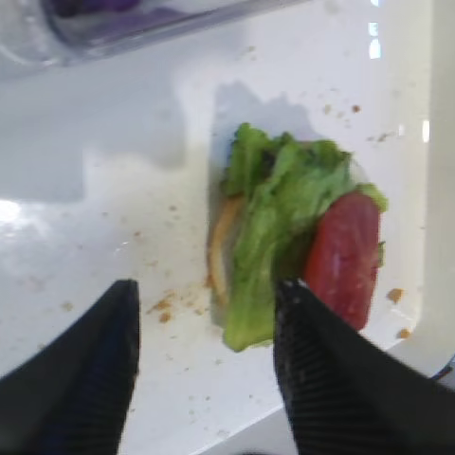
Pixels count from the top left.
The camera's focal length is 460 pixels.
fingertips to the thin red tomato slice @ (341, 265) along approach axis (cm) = 5.3
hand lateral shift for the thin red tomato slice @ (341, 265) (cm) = right 5.1
